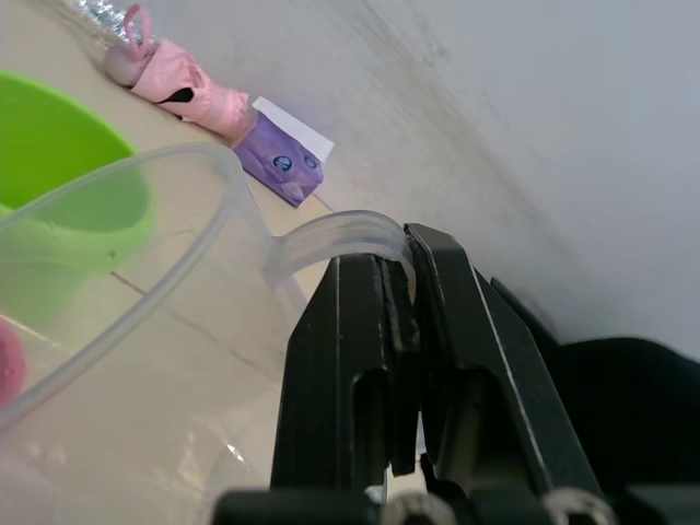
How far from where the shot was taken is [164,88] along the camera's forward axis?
1.642 ft

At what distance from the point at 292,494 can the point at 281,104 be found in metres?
0.702

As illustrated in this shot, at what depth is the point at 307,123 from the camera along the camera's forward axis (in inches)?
27.84

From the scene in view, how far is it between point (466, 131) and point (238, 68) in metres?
0.382

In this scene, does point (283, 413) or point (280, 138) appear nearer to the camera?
point (283, 413)

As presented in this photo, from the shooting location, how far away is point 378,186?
0.772 m

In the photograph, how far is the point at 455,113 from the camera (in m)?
0.707

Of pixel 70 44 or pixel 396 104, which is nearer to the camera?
pixel 70 44

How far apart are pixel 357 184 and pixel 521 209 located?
0.313 meters

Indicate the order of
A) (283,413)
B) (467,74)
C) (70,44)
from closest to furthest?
(283,413), (70,44), (467,74)

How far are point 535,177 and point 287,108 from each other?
45.3 cm

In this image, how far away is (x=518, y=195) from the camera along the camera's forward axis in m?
0.788

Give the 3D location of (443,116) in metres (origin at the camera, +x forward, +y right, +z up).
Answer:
(0.711, 0.156, 0.238)

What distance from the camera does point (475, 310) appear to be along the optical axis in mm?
65

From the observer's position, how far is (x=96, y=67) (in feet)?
1.607

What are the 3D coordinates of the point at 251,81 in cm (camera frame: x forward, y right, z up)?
(66.6, -15.4, 27.8)

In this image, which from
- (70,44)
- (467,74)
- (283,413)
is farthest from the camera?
(467,74)

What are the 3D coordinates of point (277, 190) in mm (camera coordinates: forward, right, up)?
(630, -106, 101)

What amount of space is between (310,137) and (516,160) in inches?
14.43

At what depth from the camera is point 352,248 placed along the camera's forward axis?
0.084m

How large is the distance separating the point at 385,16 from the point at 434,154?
0.232 meters

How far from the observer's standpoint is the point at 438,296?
66 millimetres
